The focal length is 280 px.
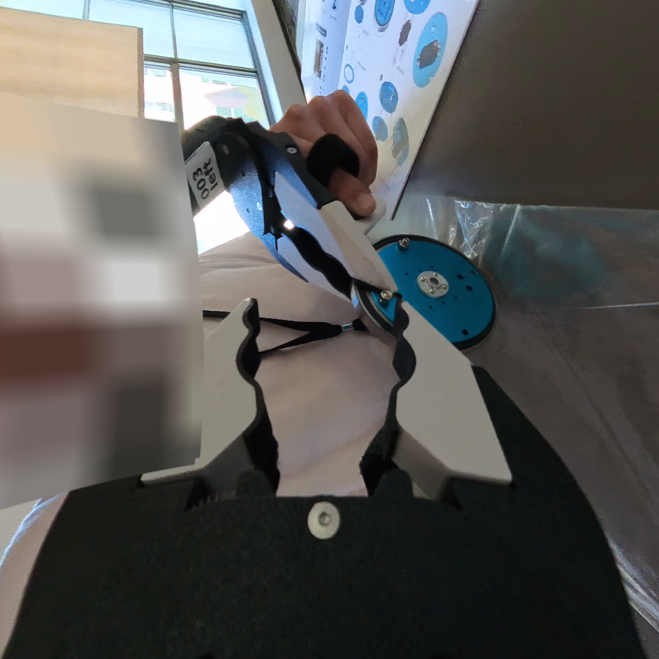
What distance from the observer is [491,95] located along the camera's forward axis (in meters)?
0.168

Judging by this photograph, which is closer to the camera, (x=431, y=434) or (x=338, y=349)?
(x=431, y=434)

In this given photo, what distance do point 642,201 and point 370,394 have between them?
0.226 m

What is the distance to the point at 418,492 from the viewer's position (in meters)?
0.071

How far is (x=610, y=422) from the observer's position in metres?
0.134

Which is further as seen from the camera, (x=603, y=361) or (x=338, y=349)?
(x=338, y=349)

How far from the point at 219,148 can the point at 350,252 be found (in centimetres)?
12.8

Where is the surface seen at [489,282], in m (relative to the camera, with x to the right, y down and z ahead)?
(0.108, -0.032, 0.187)

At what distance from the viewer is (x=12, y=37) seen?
209.9 centimetres

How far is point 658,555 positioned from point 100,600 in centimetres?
20.8

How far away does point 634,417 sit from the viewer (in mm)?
125

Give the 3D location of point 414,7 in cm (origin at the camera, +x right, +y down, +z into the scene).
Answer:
(6.7, -25.2, 21.7)

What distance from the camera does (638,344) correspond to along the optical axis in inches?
4.74

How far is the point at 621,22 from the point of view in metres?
0.112

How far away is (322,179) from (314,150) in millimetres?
16

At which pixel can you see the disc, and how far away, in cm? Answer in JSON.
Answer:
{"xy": [438, 296], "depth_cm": 16.7}

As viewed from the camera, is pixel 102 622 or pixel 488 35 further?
pixel 488 35

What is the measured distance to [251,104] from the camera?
291.0 cm
